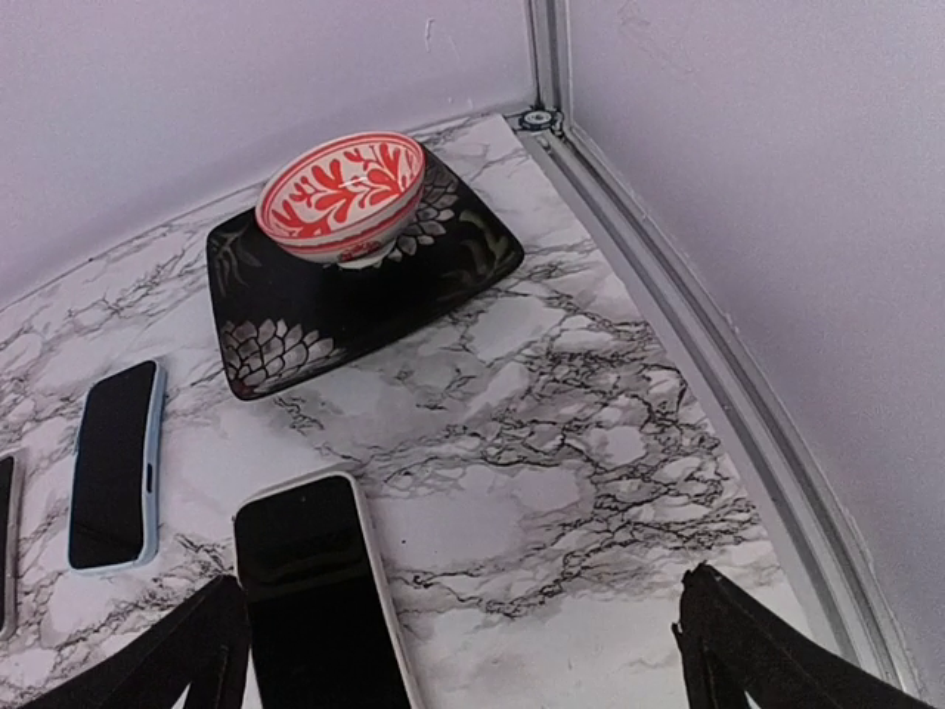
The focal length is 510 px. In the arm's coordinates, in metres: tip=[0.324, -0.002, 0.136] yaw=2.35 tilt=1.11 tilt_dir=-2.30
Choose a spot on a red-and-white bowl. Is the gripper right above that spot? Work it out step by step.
Red-and-white bowl: pixel (340, 206)
Spot straight below the gripper: (506, 648)
Gap right in the image ≈ -0.094 m
Gap up in the image ≈ 0.267 m
Image right, in the arm's axes = (cos(yaw), sin(yaw)) = (cos(2.35), sin(2.35)) = (-0.703, 0.711)
Image up, in the arm's axes = (-sin(yaw), cos(yaw)) = (-0.711, -0.703)
Move = gap right · image right + gap up · image up = -0.094 · (-0.703, 0.711) + 0.267 · (-0.711, -0.703) = (-0.124, -0.255) m
Target = tip + move = (0.324, -0.002) + (-0.124, -0.255) = (0.200, -0.257) m
Length of the move = √((-0.124)² + (-0.255)²) = 0.284 m
Lined up (within 0.02 m)? 0.284 ≥ 0.02, so no
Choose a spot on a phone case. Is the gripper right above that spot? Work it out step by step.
Phone case: pixel (340, 471)
Spot straight below the gripper: (506, 648)
Gap right in the image ≈ -0.083 m
Gap up in the image ≈ 0.092 m
Image right, in the arm's axes = (cos(yaw), sin(yaw)) = (cos(2.35), sin(2.35)) = (-0.703, 0.711)
Image up, in the arm's axes = (-sin(yaw), cos(yaw)) = (-0.711, -0.703)
Move = gap right · image right + gap up · image up = -0.083 · (-0.703, 0.711) + 0.092 · (-0.711, -0.703) = (-0.007, -0.124) m
Target = tip + move = (0.324, -0.002) + (-0.007, -0.124) = (0.317, -0.126) m
Length of the move = √((-0.007)² + (-0.124)²) = 0.124 m
Lined up (within 0.02 m)? 0.124 ≥ 0.02, so no
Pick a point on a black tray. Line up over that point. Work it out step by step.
Black tray: pixel (293, 318)
Spot straight below the gripper: (506, 648)
Gap right in the image ≈ -0.126 m
Gap up in the image ≈ 0.197 m
Image right, in the arm's axes = (cos(yaw), sin(yaw)) = (cos(2.35), sin(2.35)) = (-0.703, 0.711)
Image up, in the arm's axes = (-sin(yaw), cos(yaw)) = (-0.711, -0.703)
Move = gap right · image right + gap up · image up = -0.126 · (-0.703, 0.711) + 0.197 · (-0.711, -0.703) = (-0.051, -0.228) m
Target = tip + move = (0.324, -0.002) + (-0.051, -0.228) = (0.273, -0.230) m
Length of the move = √((-0.051)² + (-0.228)²) = 0.234 m
Lined up already (within 0.02 m)? 0.234 ≥ 0.02, so no
